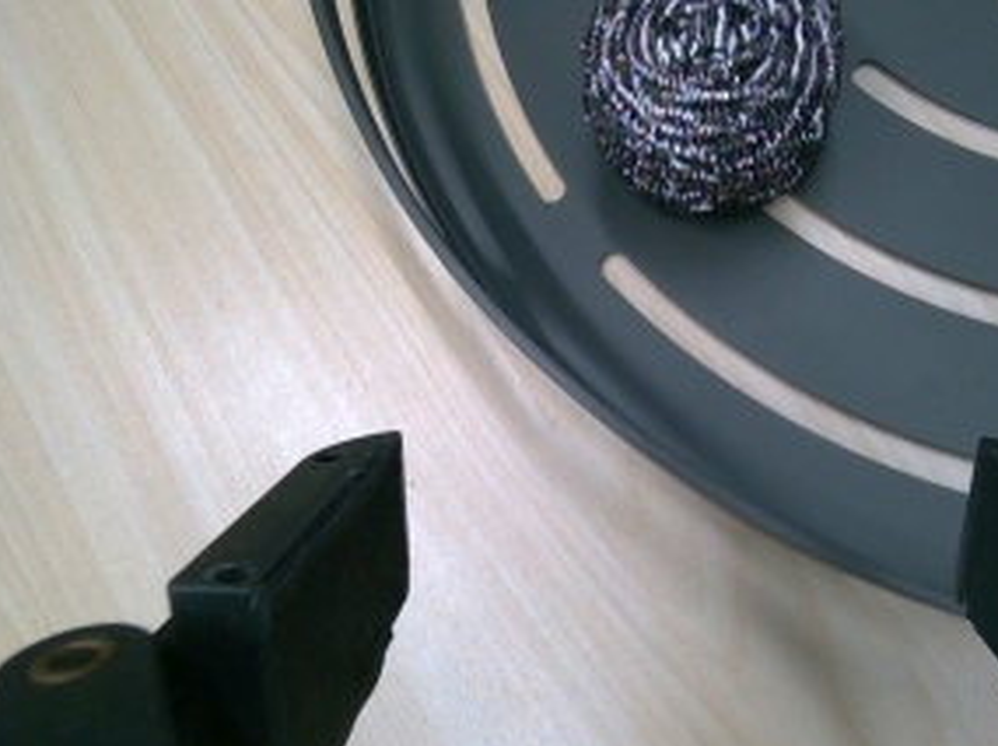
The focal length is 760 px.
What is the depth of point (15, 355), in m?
0.22
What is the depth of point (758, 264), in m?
0.19
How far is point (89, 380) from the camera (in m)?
0.21
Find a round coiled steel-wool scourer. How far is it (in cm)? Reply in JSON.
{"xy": [709, 71], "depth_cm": 15.7}
